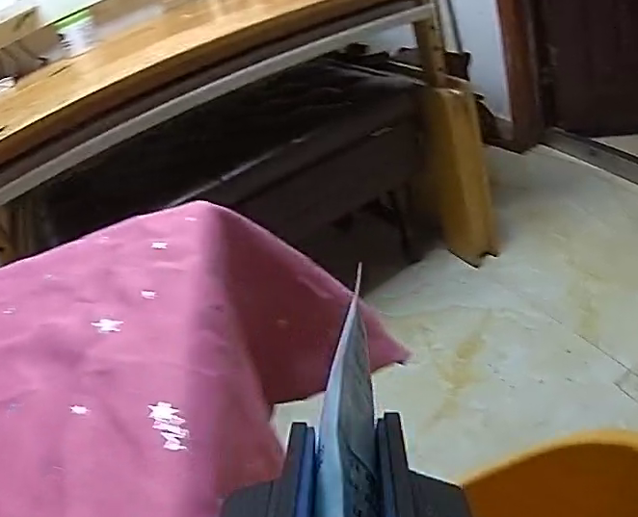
Prompt: How far from the camera would you say the point at (446, 118) is (metres)? Round it.
Response: 1.3 m

Prompt: How far from the camera would you say the point at (199, 170) is (metres)? Round it.
Response: 1.2 m

Prompt: How far from the camera would you say the point at (423, 355) is (metres)? Round it.
Response: 1.3 m

Prompt: How far from the camera would you say the point at (18, 8) is (metres)? Round it.
Response: 1.2 m

Prompt: How far from the camera would you say the point at (125, 11) is (metres)? Round it.
Response: 1.4 m

